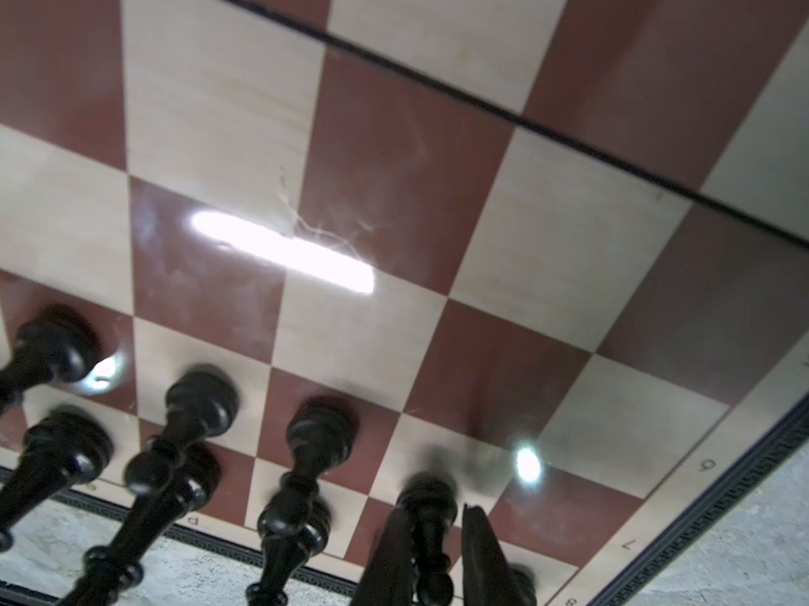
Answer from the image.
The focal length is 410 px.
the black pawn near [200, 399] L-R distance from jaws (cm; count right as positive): -5.1
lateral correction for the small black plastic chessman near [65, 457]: left
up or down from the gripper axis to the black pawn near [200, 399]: up
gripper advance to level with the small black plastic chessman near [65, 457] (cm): 1.3
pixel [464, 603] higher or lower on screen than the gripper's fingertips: lower
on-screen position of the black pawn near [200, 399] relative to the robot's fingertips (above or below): above
